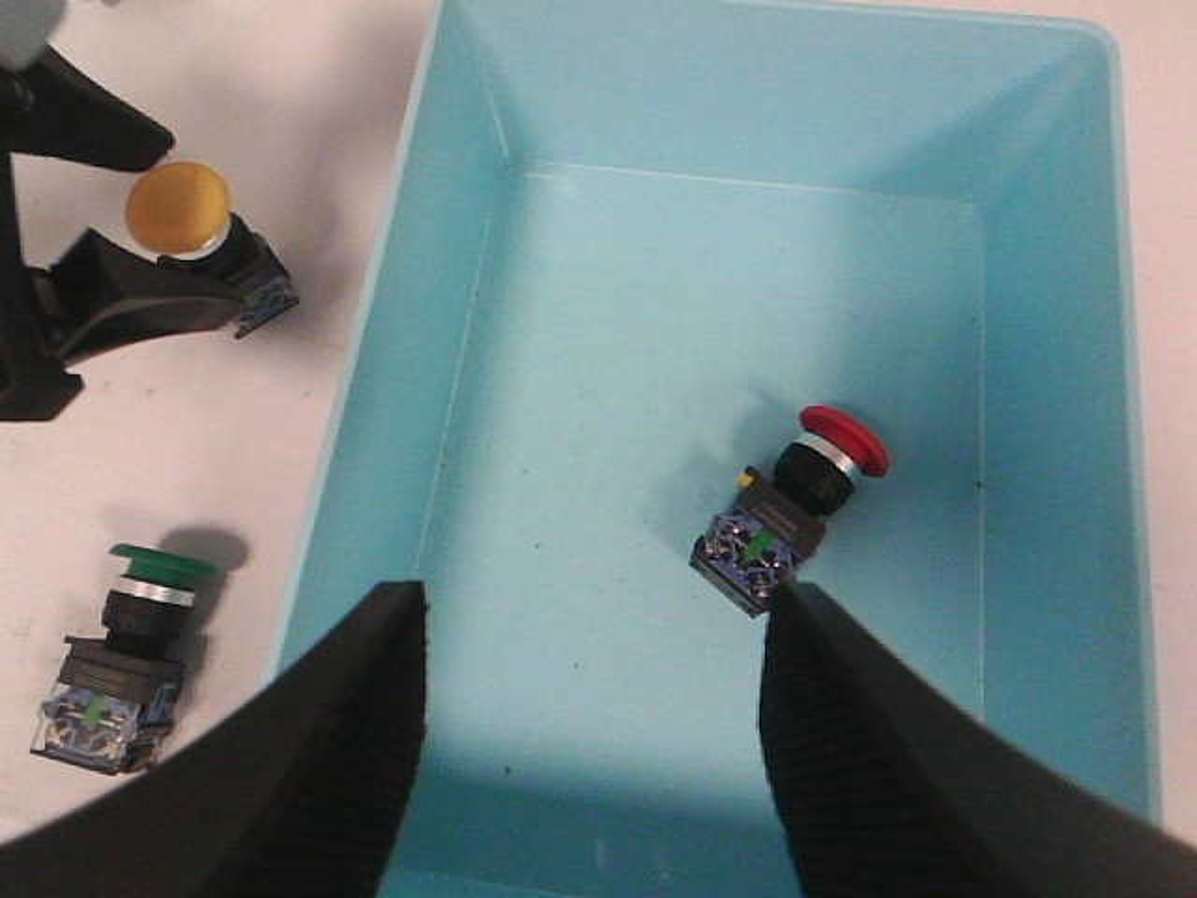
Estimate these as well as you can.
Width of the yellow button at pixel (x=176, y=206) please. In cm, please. 3.7
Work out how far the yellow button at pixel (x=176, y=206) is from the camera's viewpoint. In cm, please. 34.1
